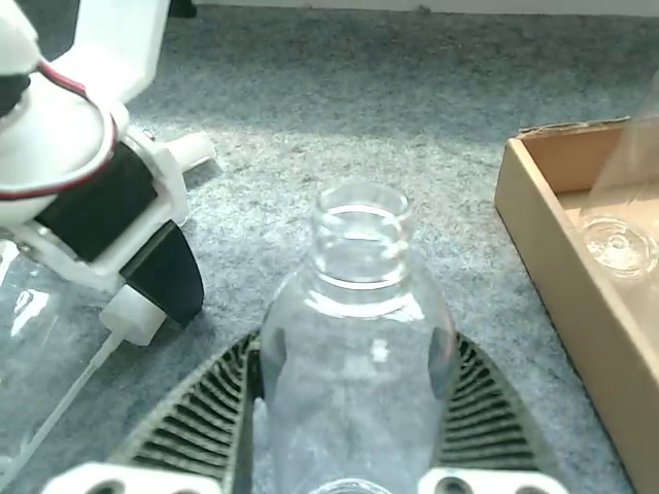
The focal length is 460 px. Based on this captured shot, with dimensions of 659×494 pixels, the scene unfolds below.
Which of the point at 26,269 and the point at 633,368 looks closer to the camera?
the point at 633,368

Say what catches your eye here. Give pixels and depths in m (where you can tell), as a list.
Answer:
- clear bottle (355, 329)
- box wall (556, 268): 0.189 m

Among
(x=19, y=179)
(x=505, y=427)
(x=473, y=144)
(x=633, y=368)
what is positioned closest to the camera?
(x=505, y=427)

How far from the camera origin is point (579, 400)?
179 millimetres

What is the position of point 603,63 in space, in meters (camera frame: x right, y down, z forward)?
(0.182, -0.128, 0.322)

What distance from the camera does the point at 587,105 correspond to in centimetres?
29.5

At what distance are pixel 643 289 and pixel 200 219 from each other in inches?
8.47

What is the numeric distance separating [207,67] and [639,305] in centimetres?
31.0

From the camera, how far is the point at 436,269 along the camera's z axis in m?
0.22

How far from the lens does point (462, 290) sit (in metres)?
0.21

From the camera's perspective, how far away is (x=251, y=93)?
0.32 m

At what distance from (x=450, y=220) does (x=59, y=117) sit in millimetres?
176

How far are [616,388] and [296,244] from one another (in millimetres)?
147

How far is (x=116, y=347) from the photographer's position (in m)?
0.20

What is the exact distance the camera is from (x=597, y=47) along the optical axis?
13.18 inches

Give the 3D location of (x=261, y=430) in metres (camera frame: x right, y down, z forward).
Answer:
(-0.029, 0.065, 0.165)

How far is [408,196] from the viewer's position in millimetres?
251

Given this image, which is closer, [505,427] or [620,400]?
[505,427]
